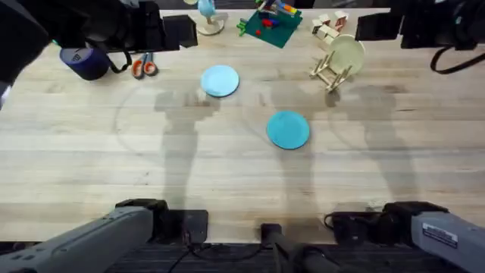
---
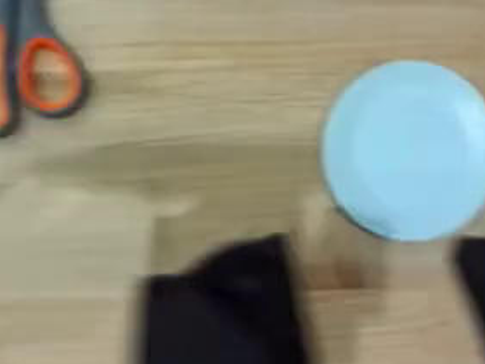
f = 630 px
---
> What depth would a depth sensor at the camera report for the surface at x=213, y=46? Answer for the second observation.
About 15.7 inches
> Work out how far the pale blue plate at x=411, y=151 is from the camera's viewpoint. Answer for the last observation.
About 16.0 inches
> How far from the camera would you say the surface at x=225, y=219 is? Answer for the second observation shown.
About 15.4 inches
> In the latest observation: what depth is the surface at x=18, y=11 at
About 14.8 inches
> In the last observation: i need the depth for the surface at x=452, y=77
About 16.1 inches
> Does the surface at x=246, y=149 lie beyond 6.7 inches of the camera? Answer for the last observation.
Yes
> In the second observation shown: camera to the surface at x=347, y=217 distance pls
About 15.8 inches
